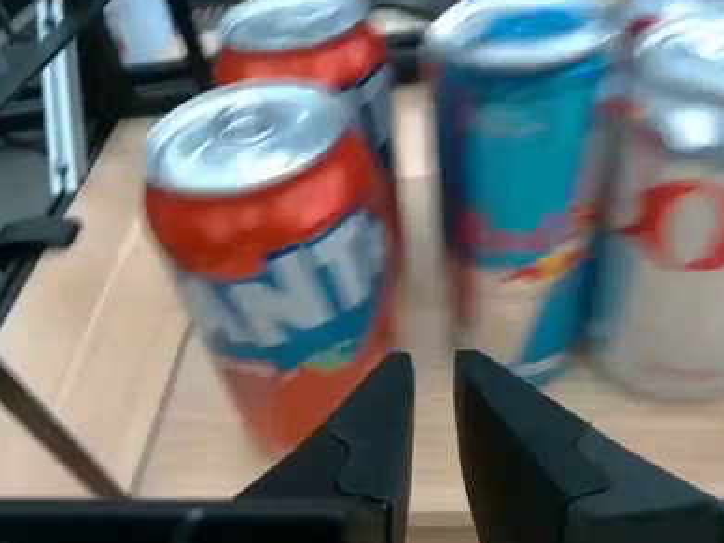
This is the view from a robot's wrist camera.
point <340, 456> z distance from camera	6.7cm.
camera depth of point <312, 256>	15.7cm.
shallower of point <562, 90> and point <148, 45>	Point <562, 90>.
